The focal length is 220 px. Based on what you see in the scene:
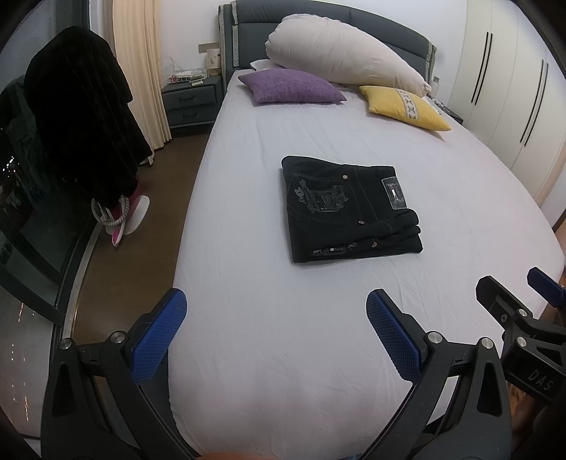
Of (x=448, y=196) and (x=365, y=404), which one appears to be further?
(x=448, y=196)

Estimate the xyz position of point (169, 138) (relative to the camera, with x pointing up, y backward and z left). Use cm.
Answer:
(87.4, -175.1, 104.8)

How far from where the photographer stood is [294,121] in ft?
2.252

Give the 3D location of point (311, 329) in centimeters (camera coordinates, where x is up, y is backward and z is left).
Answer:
(-13.4, -26.9, -4.2)

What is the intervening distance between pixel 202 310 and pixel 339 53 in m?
1.441

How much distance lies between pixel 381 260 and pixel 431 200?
0.917 feet

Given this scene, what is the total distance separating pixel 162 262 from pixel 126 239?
1.159 feet

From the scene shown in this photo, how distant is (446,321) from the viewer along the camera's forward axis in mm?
258

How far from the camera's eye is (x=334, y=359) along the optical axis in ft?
0.793

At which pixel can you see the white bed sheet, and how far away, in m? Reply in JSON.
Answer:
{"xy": [283, 318], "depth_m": 0.279}

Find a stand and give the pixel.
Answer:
[81, 117]

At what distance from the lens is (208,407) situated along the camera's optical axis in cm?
20.0

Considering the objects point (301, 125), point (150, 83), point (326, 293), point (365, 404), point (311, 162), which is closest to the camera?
point (365, 404)

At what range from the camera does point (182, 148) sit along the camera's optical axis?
1.768 meters

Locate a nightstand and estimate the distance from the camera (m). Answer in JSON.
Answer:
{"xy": [191, 103], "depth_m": 1.493}

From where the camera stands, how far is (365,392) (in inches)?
8.23

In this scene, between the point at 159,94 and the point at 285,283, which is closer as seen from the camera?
the point at 285,283

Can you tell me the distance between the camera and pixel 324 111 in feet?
2.604

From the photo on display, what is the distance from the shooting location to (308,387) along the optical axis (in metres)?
0.218

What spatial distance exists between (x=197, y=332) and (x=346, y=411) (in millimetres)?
231
